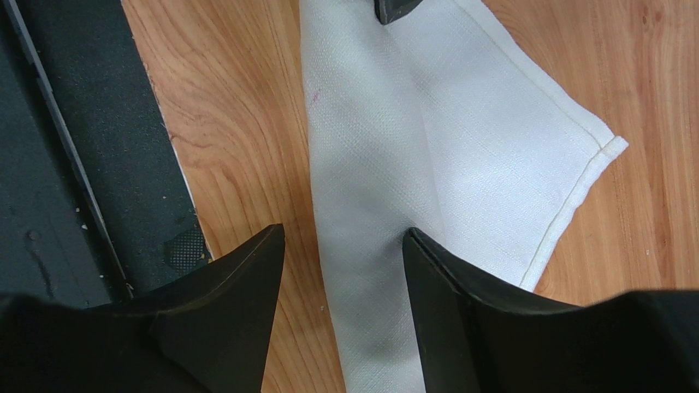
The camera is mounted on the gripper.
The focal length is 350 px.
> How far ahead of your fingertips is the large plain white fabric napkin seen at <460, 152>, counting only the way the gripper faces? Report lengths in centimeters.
4.9
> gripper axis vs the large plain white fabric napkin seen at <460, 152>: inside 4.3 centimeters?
no
